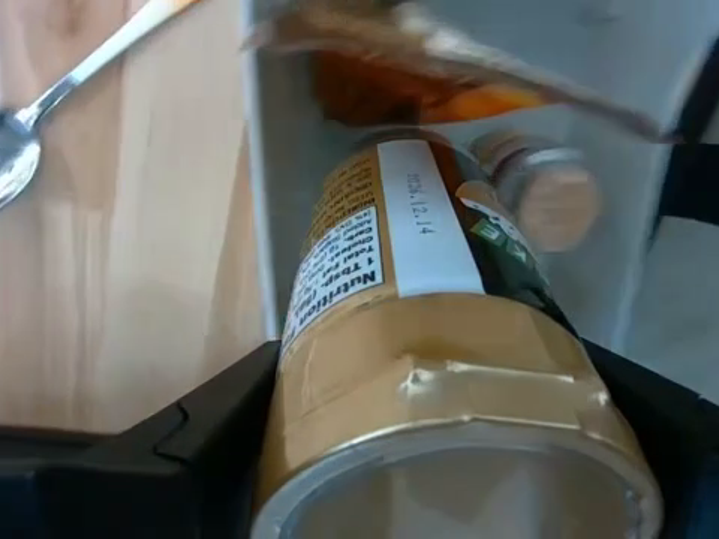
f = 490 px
> Say the depth of the labelled can seen at <409, 376>. (in cm)
6.2 cm
> Estimate the distance between the camera and pixel <181, 24>. (in cm)
17.8 cm
> Give me the depth of pixel <149, 51>. (in cm)
18.0 cm
> From the labelled can seen at <409, 376>, how far is pixel <349, 367> (cm)?
0.9 cm
> how far is it pixel <131, 367> to pixel <229, 187>
(in cm)
9.9 cm
> depth of pixel <349, 367>
(in cm)
6.8 cm
